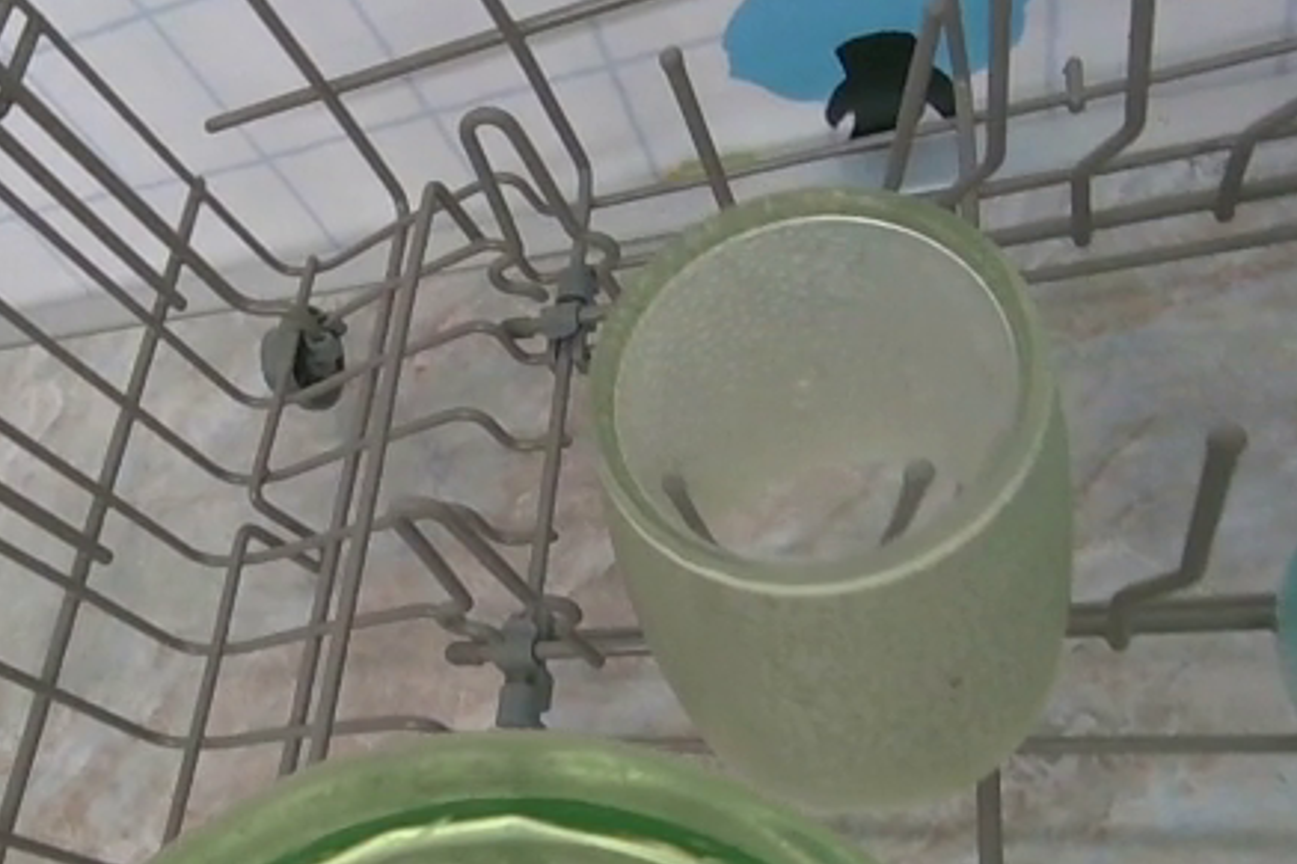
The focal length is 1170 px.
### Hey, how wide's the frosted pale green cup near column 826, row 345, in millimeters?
57

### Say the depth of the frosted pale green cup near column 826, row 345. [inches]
5.9

